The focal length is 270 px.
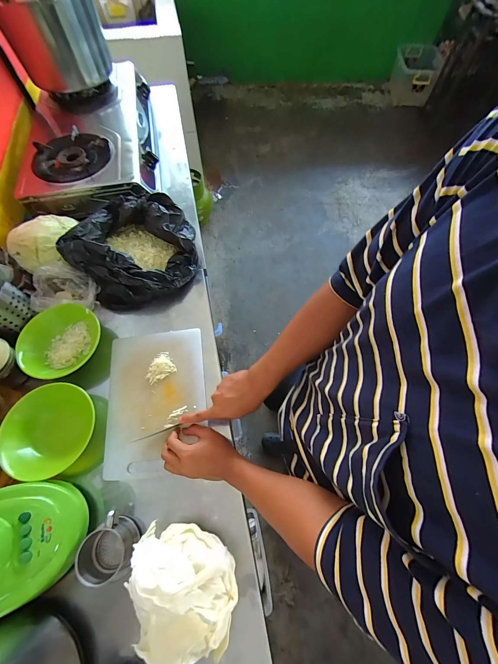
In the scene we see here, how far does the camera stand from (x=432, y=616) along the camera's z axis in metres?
0.199

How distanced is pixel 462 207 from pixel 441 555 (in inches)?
10.62

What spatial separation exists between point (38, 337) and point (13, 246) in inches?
9.22

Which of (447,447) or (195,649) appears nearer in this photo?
(447,447)

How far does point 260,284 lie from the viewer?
5.366ft

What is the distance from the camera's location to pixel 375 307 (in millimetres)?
294

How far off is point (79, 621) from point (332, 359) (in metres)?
0.598

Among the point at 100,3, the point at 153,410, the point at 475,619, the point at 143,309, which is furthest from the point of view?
the point at 100,3

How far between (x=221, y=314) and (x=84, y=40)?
1.105 metres

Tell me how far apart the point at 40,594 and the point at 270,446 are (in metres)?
0.912

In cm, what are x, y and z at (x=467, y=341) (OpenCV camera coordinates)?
(16.0, 0.7, 19.8)

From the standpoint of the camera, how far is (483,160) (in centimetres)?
22.0

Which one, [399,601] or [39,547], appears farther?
[39,547]

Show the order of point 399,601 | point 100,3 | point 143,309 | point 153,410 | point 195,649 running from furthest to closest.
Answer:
point 100,3
point 143,309
point 153,410
point 195,649
point 399,601

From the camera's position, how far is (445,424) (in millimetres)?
201

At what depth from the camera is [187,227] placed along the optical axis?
0.693 m

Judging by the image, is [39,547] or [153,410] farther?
[153,410]

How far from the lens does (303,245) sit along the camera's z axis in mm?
1781

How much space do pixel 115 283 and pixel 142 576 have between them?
540 millimetres

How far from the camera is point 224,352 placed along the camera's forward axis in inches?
57.05

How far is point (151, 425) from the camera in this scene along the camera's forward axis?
1.822 feet

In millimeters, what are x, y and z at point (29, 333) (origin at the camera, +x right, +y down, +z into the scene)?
(-460, 3, 563)

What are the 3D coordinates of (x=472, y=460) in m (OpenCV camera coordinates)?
(0.152, 0.087, 0.183)
